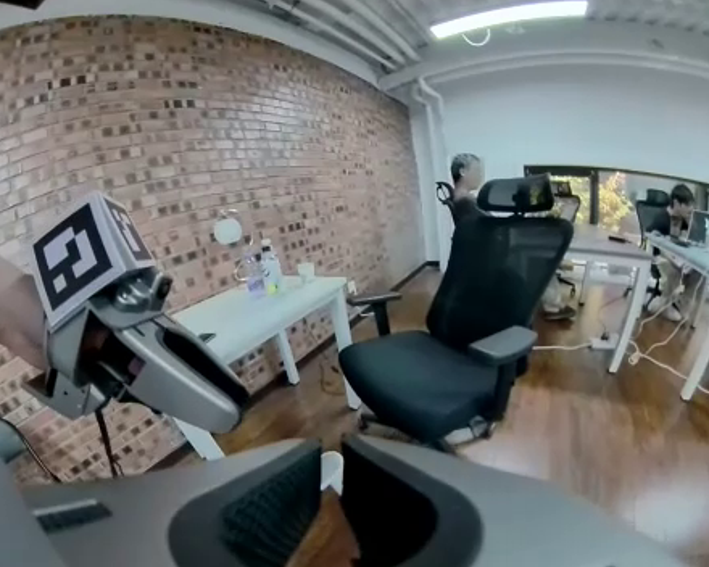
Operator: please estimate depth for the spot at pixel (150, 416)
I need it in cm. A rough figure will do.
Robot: 83cm
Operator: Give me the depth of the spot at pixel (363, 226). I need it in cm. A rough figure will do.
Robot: 223cm
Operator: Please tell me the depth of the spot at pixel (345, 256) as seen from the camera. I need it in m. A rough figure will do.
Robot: 2.04m
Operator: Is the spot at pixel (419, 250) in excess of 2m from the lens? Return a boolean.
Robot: true
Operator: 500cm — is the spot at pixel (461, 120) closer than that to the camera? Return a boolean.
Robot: true
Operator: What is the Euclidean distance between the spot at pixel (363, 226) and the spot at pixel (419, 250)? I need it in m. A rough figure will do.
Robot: 1.39m
